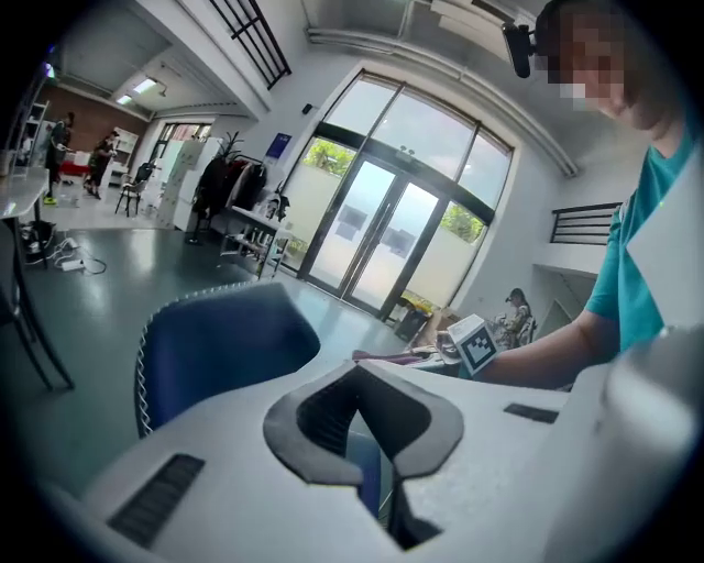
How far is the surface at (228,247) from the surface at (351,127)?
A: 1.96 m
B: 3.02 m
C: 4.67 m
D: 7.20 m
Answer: B
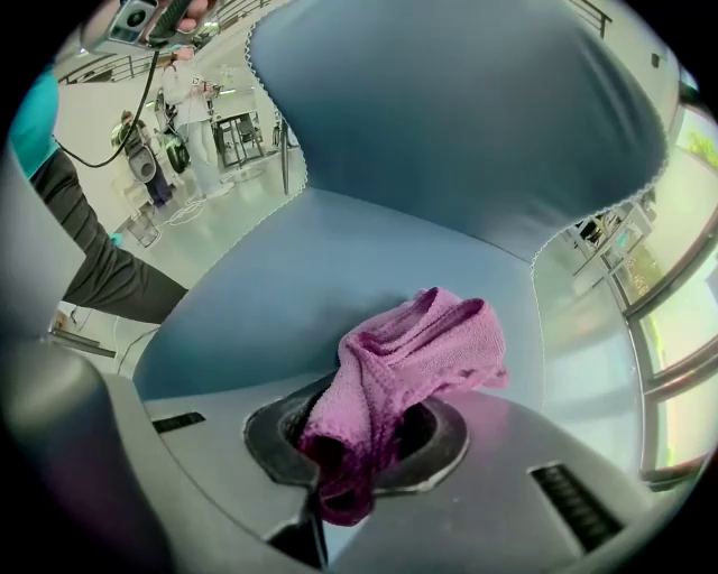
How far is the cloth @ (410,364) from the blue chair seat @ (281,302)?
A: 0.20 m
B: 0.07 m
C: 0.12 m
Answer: C
